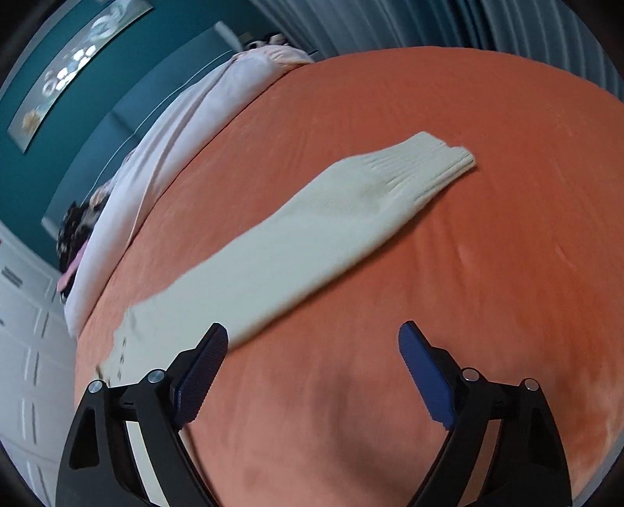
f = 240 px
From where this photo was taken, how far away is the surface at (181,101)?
Close to 81.2 cm.
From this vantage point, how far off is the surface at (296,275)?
I'd estimate 21.1 cm.
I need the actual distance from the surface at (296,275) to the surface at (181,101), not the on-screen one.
Best guess: 114.3 cm.
